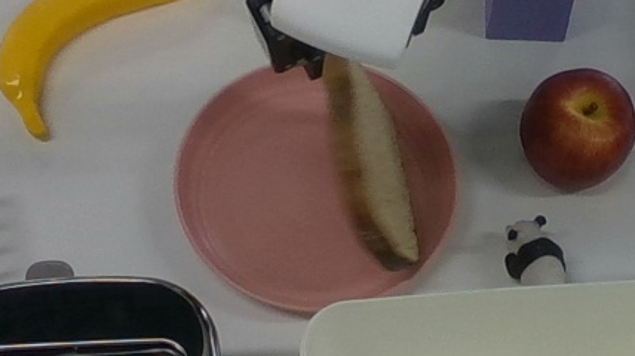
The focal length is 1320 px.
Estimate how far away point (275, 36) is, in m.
0.697
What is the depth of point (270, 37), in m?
0.695
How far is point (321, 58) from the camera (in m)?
0.766
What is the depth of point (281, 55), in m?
0.726
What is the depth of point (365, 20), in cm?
58.5
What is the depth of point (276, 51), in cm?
71.7
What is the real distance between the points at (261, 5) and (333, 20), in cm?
11.8
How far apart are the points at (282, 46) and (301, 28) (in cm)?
12.4
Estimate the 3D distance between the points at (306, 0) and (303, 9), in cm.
0.4
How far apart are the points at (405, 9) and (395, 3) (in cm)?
0.5
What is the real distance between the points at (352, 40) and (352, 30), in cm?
0.5
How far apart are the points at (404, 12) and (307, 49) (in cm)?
16.8
